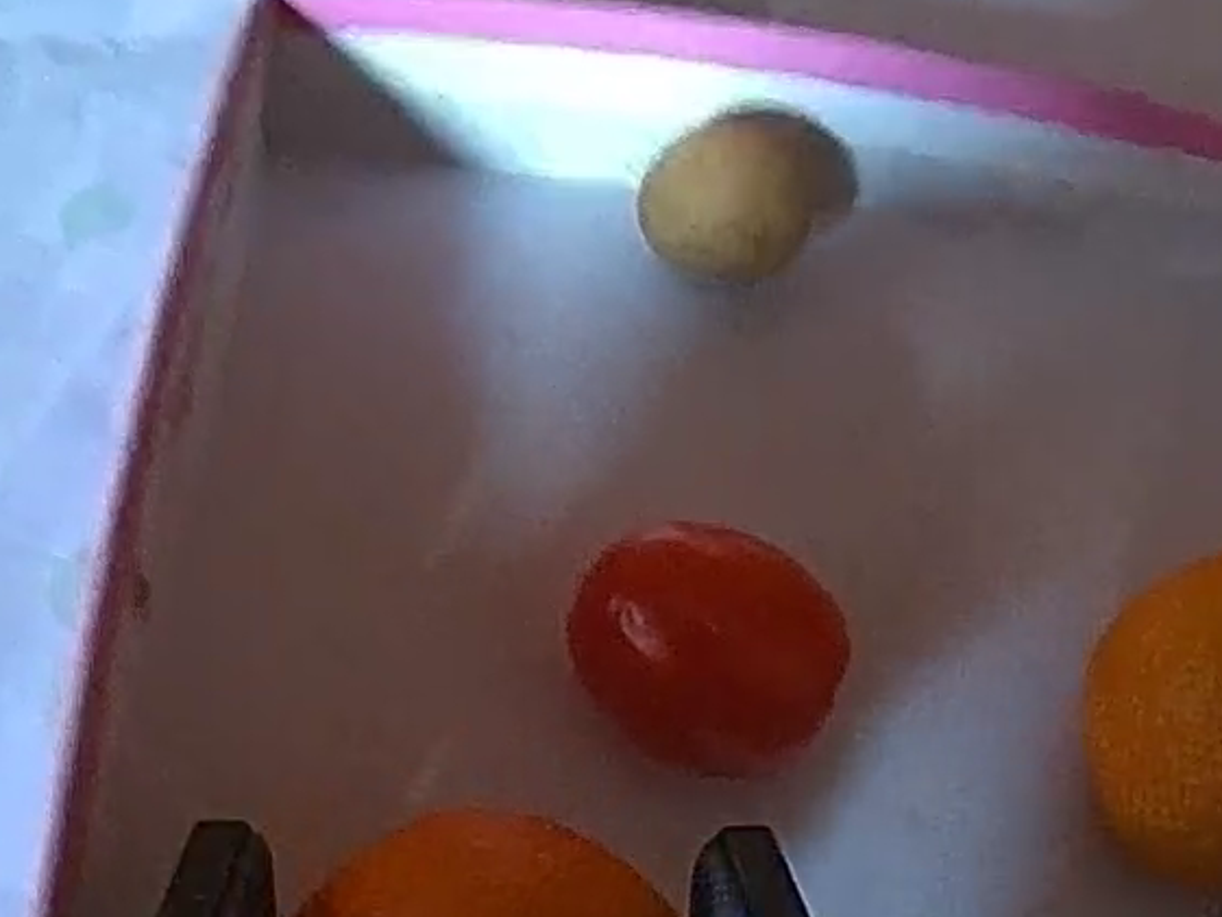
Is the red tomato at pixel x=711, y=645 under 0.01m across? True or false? false
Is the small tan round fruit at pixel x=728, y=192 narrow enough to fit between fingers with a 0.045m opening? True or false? true
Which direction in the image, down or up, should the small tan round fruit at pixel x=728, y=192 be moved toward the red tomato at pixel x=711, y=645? down
